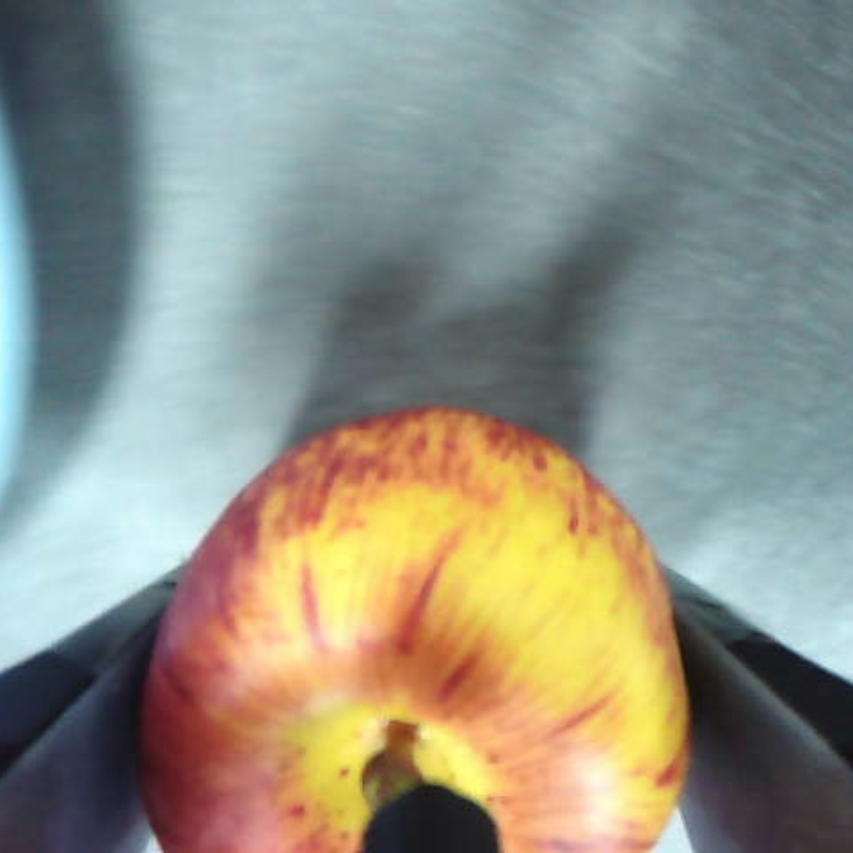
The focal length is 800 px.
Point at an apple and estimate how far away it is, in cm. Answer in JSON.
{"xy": [427, 603], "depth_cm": 8.2}
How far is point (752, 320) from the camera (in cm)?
13.8
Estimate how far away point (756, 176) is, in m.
0.130
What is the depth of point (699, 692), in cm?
10.3
